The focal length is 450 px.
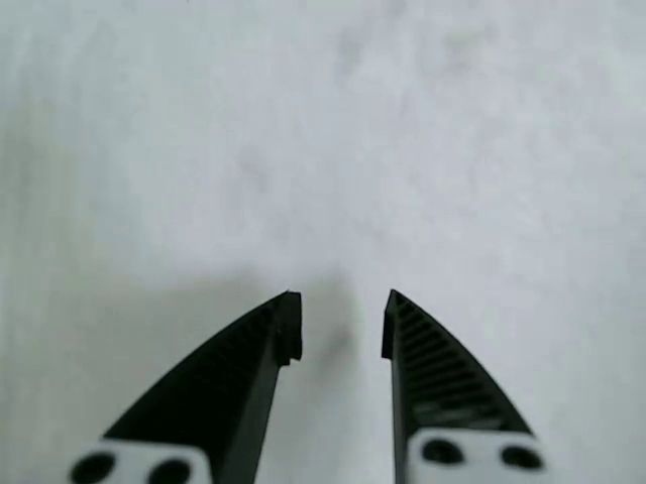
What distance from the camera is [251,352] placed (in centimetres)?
10.7

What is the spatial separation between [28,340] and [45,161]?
0.06 meters

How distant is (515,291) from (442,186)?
40mm

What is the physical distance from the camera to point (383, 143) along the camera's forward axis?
15.0cm

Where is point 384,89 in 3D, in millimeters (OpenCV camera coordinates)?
(20, -51, 153)

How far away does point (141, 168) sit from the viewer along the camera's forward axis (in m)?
0.15

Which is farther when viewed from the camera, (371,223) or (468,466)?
(371,223)

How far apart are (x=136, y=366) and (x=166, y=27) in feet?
0.37

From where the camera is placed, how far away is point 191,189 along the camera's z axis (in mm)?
148

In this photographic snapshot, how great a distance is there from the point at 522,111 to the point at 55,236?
0.16 metres

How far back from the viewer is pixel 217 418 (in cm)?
8.7

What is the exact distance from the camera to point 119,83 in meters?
0.15

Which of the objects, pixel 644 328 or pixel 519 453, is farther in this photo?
pixel 644 328

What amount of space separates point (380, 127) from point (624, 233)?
0.09 metres

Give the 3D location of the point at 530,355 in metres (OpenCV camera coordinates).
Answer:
(0.064, 0.035, 0.141)

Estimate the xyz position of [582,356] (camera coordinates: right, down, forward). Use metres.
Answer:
(0.080, 0.035, 0.140)

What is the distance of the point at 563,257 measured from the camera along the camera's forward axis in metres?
0.14

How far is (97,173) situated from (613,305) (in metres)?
0.17

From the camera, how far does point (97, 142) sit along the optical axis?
0.15 metres

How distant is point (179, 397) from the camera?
9.2cm

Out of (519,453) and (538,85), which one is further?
(538,85)
